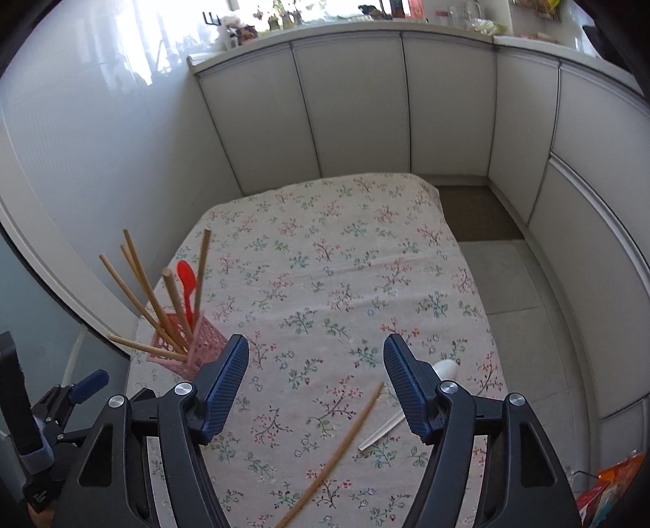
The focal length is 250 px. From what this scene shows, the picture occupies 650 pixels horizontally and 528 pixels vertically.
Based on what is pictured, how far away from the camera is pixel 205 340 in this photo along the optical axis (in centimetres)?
28.6

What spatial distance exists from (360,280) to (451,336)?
17.0 centimetres

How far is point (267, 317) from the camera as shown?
385 millimetres

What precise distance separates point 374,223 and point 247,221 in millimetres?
295

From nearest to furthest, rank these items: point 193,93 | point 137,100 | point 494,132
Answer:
point 137,100
point 193,93
point 494,132

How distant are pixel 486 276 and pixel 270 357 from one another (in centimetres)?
74.3

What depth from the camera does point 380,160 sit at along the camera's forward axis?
97.2cm

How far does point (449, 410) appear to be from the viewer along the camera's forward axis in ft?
0.207

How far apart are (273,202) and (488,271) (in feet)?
2.391

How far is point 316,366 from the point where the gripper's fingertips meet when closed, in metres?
0.209

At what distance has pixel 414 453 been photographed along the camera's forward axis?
21.9 cm

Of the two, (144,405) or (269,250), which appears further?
(269,250)

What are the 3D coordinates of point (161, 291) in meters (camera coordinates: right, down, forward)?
(-0.329, 0.037, 0.454)

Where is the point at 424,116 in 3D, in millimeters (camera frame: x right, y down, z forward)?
(430, -632, 787)

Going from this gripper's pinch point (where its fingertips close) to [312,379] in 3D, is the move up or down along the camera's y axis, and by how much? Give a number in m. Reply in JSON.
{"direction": "down", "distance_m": 0.102}

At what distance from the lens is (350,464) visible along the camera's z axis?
227mm

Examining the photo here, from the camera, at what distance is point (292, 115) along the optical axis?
844mm

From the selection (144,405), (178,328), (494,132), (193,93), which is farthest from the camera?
(494,132)

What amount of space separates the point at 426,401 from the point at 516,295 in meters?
0.837

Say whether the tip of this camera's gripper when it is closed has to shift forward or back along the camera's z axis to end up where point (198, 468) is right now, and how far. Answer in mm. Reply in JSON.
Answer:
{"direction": "back", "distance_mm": 87}

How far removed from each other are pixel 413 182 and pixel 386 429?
0.525m

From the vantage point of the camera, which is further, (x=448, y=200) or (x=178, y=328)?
(x=448, y=200)

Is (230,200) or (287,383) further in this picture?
(230,200)

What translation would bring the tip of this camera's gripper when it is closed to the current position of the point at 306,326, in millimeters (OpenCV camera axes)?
(-18, 40, 232)

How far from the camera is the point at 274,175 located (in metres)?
1.072

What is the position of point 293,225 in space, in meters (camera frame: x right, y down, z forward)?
(-0.050, -0.105, 0.525)

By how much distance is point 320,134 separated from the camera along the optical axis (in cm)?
90.4
